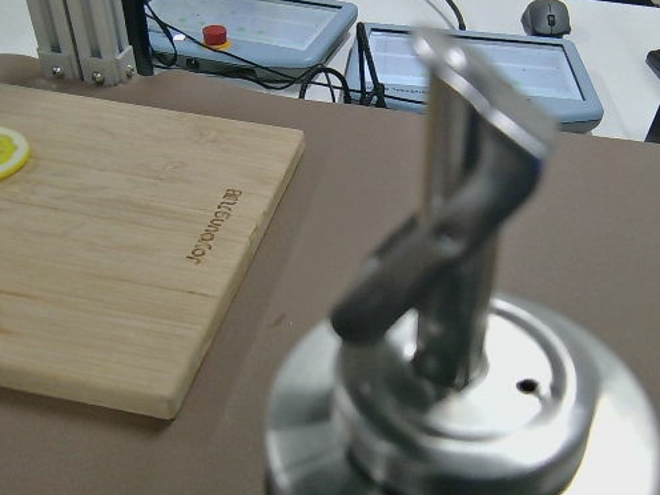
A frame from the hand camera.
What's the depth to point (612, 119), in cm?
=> 72.7 centimetres
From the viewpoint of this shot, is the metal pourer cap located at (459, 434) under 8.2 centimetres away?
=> Nope
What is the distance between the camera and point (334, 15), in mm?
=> 846 millimetres
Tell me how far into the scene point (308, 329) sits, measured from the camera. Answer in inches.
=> 12.9 inches
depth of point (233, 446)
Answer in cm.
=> 27.4 centimetres
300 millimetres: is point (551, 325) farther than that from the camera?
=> Nope
